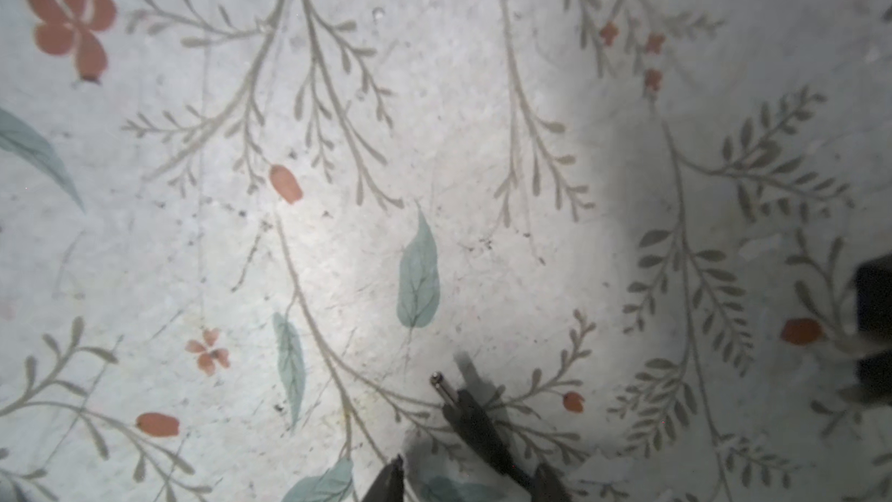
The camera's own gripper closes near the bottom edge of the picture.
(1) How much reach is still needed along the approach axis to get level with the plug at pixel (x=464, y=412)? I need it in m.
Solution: 0.010 m
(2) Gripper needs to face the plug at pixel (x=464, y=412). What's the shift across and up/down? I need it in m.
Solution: 0.000 m right; 0.013 m up
